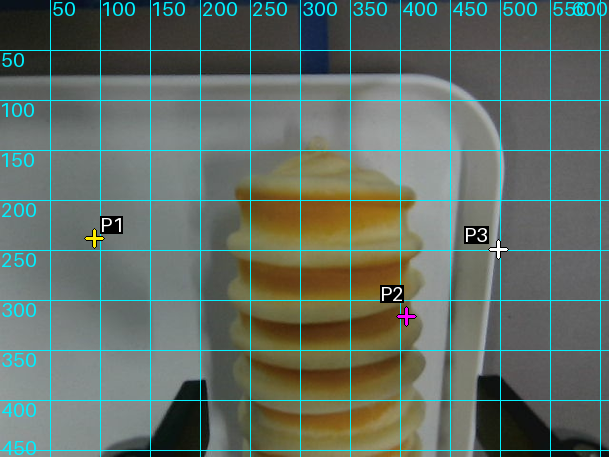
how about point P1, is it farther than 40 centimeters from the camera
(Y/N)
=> N
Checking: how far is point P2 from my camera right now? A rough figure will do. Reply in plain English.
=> Close to 14 centimeters.
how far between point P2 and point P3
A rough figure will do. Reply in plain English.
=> roughly 6 centimeters
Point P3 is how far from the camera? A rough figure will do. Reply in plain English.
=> The camera is 17 centimeters from point P3.
